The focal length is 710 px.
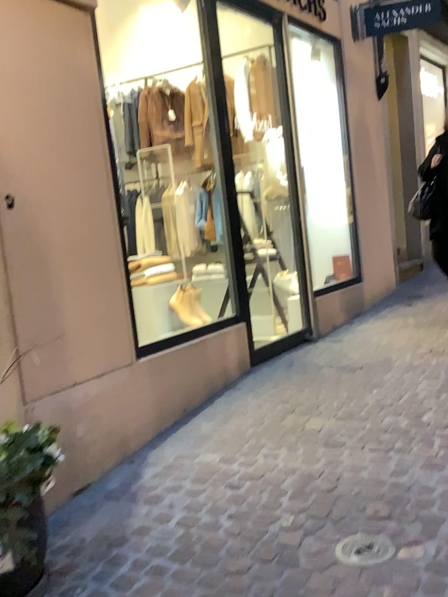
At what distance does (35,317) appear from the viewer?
3070 mm

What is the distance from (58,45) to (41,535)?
2.13m

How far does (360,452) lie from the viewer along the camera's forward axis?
3.22 m

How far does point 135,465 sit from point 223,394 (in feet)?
3.17

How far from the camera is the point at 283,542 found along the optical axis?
99.7 inches

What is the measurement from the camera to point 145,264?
455cm

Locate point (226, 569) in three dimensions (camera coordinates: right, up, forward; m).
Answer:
(0.01, -0.92, 2.41)

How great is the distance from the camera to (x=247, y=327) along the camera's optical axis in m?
4.68

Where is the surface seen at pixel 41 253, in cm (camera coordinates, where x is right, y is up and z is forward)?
(-79, 19, 311)

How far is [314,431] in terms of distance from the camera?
3.53m

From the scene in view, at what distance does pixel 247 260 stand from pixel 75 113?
5.83 ft

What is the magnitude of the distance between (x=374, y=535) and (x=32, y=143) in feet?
6.93

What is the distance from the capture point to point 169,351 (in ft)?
12.9

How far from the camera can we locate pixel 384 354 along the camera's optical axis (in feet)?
15.6

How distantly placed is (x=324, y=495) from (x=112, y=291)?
4.65 ft

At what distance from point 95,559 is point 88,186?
170 cm

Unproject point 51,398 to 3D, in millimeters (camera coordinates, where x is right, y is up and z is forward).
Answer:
(-750, -436, 3112)

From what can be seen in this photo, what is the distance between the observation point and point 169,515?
2848mm
